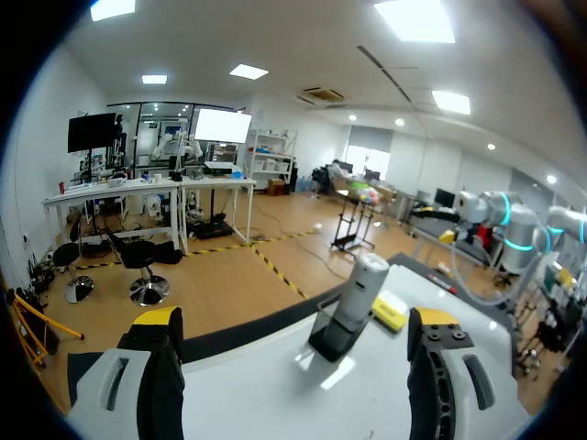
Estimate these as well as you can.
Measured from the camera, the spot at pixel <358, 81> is 251.0 cm away.
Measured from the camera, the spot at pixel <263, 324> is 34.7 cm away.
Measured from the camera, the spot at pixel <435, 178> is 370.1 cm away.
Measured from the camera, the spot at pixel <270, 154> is 440.9 cm away.
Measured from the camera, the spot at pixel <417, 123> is 329.6 cm away.
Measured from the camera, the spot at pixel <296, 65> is 233.0 cm away.
